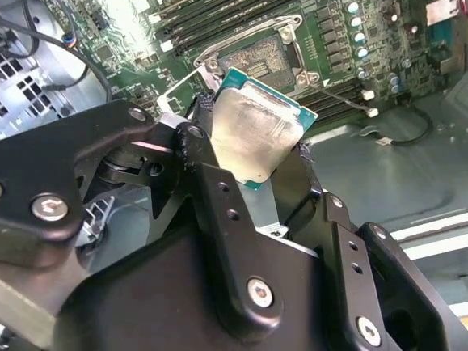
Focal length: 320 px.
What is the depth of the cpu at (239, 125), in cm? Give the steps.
Actual span ≈ 4.1 cm
Endpoints: (211, 109), (288, 153)
Span in the image = √((288 − 211)² + (153 − 109)²) = 89 px
Distance from the camera = focal length × actual span ÷ span in the image = 320 × 4.1 ÷ 89 = 14.7 cm
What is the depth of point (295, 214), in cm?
12.8
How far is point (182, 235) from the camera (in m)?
0.075
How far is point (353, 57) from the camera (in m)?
0.290
